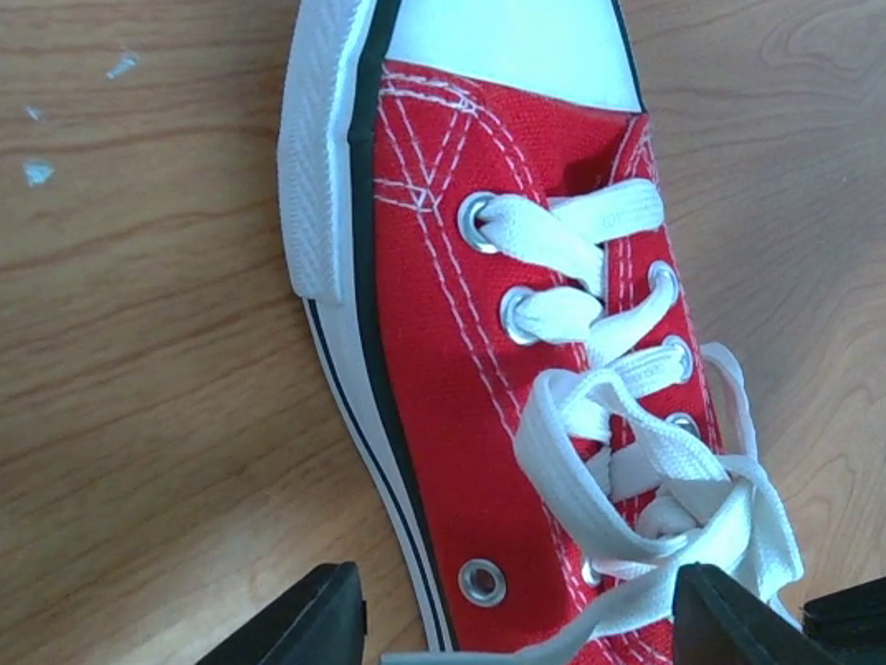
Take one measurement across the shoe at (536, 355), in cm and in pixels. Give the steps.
Actual size ≈ 7.3 cm
Edges: (337, 403), (688, 320)
Size in the image = √((688 − 337)² + (403 − 320)²) = 361 px
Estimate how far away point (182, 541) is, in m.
0.111
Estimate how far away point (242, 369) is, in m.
0.120
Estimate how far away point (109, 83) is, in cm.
11.0
